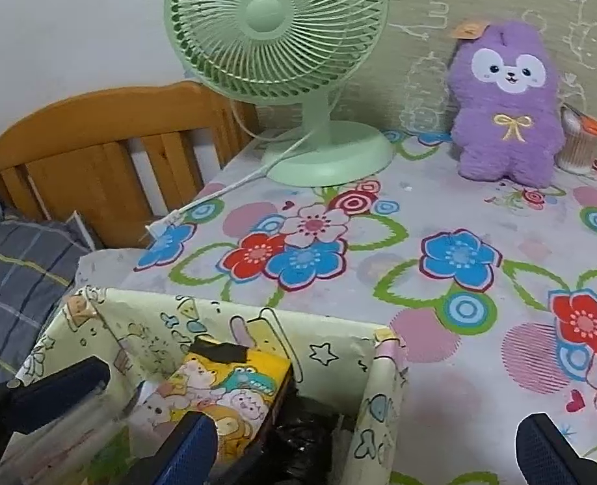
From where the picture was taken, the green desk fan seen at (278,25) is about 32.5 centimetres away.
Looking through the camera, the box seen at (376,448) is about 12.5 centimetres away.
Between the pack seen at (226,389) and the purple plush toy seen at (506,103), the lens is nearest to the pack.
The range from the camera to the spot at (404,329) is 28.0 centimetres.
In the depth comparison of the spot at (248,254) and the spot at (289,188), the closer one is the spot at (248,254).
